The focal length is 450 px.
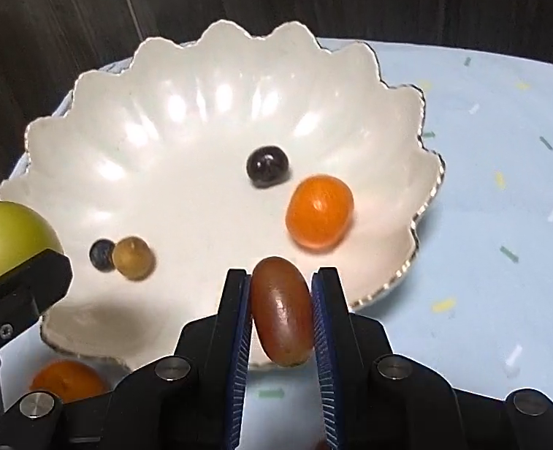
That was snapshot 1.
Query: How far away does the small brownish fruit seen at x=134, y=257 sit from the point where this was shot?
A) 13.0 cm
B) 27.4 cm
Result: B
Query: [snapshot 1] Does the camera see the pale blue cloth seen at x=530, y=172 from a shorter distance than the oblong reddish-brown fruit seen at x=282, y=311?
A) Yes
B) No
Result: B
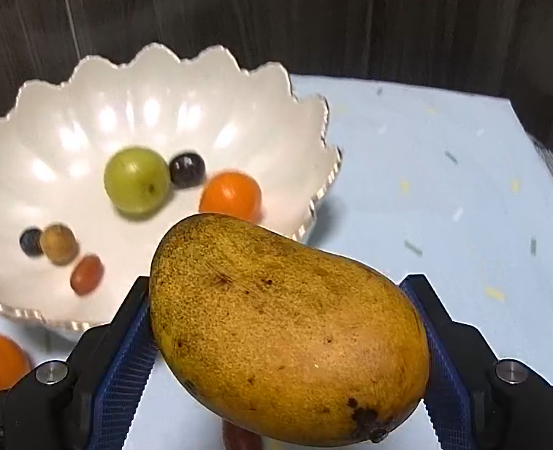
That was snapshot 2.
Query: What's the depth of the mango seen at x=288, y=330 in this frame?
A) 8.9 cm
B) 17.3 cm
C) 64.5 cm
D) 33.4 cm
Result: A
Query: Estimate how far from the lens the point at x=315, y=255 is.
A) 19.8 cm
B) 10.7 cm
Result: B
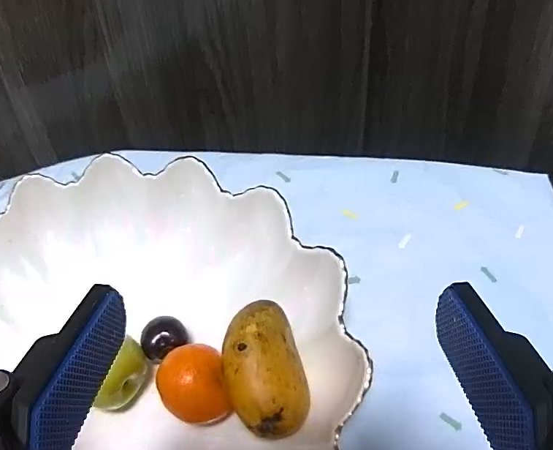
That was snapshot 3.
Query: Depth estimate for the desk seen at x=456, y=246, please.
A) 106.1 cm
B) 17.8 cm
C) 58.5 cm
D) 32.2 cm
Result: D
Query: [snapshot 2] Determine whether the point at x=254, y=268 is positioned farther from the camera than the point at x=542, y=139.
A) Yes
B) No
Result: B
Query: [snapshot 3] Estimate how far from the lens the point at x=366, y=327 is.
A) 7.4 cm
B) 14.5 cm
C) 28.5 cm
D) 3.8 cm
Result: C
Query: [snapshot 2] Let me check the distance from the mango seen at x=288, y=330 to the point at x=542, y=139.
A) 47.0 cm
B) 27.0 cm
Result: A
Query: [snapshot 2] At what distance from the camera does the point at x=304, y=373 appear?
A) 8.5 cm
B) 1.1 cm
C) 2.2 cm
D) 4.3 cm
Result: A
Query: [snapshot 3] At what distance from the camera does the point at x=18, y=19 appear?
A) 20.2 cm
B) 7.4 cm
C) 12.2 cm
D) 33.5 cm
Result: D
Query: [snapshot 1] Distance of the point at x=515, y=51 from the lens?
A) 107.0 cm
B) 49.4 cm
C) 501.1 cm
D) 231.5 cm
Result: B
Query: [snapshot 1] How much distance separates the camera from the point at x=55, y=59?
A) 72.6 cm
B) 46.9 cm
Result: B
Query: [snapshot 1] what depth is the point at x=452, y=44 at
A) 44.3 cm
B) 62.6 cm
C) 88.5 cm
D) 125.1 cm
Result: B
